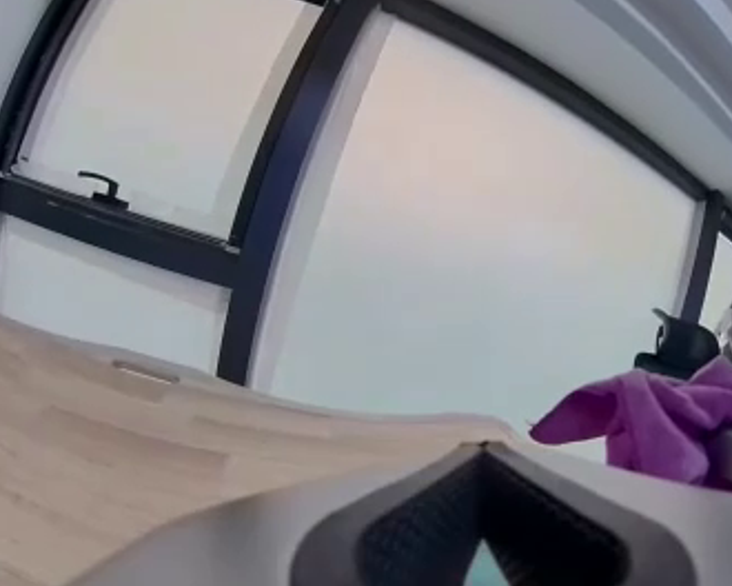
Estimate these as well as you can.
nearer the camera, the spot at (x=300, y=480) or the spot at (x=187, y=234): The spot at (x=300, y=480)
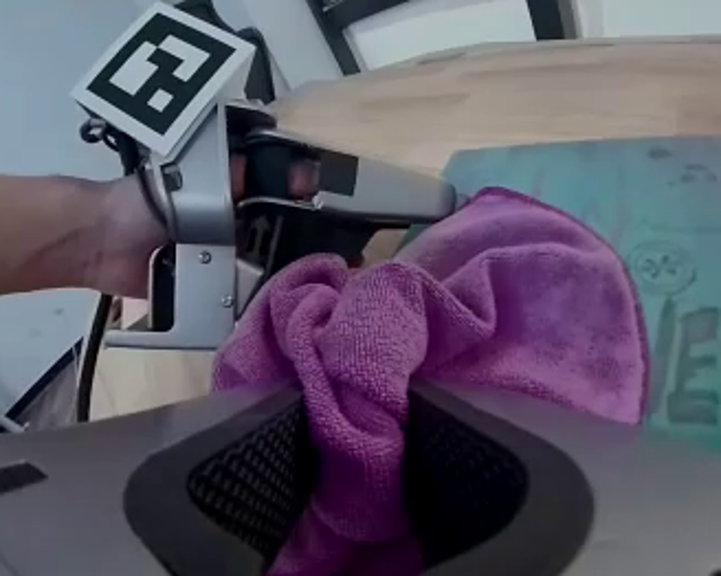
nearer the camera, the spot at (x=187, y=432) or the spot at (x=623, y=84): The spot at (x=187, y=432)
